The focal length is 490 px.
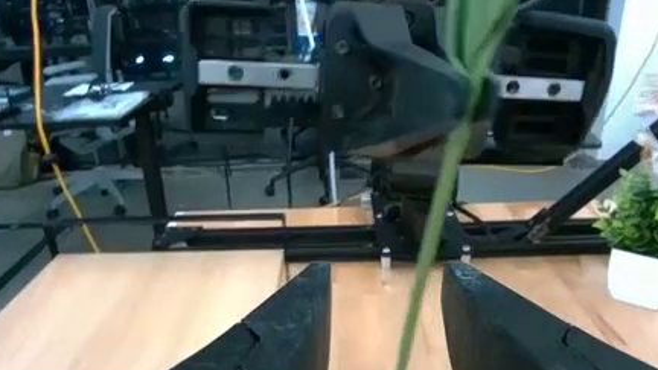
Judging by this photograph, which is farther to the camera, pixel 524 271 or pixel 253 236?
pixel 253 236

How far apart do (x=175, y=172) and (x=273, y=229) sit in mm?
2562

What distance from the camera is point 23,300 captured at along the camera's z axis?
0.354 metres

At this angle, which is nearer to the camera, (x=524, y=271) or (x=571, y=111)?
(x=571, y=111)

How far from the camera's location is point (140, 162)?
207.7 centimetres

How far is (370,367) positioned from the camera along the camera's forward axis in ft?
1.587

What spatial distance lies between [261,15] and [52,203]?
3.110 m

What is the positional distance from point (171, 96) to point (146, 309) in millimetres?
2014

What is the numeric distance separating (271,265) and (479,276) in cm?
31.0

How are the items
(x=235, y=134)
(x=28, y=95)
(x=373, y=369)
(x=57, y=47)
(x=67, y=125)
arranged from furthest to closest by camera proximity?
1. (x=57, y=47)
2. (x=28, y=95)
3. (x=67, y=125)
4. (x=373, y=369)
5. (x=235, y=134)

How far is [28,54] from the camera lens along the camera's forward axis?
3040mm

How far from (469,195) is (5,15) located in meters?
3.513

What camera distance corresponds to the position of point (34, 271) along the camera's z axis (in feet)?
7.222

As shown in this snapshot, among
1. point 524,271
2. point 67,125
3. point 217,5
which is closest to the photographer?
point 217,5

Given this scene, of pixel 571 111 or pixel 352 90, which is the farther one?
pixel 571 111

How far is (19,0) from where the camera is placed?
3.214m

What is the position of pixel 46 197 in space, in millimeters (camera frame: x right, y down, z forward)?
(-1724, 75, 2982)

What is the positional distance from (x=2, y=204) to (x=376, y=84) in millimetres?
3356

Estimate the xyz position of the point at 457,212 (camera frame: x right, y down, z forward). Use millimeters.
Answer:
(199, 43, 762)

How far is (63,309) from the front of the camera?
343 millimetres

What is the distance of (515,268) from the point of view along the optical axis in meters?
0.641

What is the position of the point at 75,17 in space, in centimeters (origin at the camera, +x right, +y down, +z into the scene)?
(-158.8, -104.8, 309.4)

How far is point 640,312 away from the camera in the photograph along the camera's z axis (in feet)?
1.803
